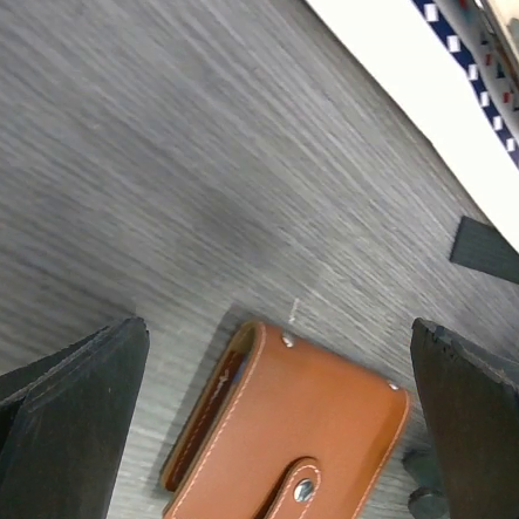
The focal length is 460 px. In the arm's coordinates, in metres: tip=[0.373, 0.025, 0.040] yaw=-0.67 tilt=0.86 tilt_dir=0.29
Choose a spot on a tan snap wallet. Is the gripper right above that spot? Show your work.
Tan snap wallet: at (292, 446)
Where the gripper would land: (234, 307)
Gap right in the picture ~ 0.017 m
Gap up in the picture ~ -0.059 m
Picture right, in the arm's axes = (cos(yaw), sin(yaw)) = (cos(-0.67), sin(-0.67)) = (0.784, -0.621)
Picture up, in the arm's axes = (-sin(yaw), cos(yaw)) = (0.621, 0.784)
Move = gap right * picture right + gap up * picture up = 0.017 * (0.784, -0.621) + (-0.059) * (0.621, 0.784) = (-0.023, -0.057) m
Goal = tip + move = (0.373, 0.025) + (-0.023, -0.057) = (0.350, -0.032) m
Distance to move = sqrt((-0.023)**2 + (-0.057)**2) = 0.061 m
Lined up (within 0.02 m)? 0.061 >= 0.02, so no
